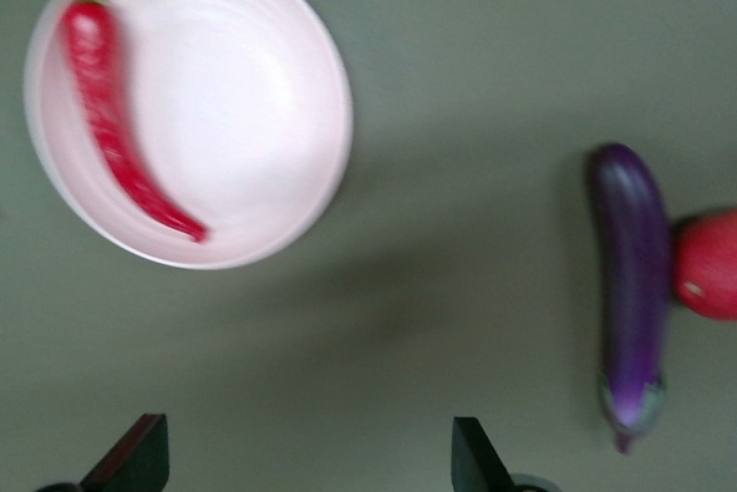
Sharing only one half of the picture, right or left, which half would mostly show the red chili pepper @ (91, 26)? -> left
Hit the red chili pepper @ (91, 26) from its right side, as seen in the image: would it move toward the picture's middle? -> no
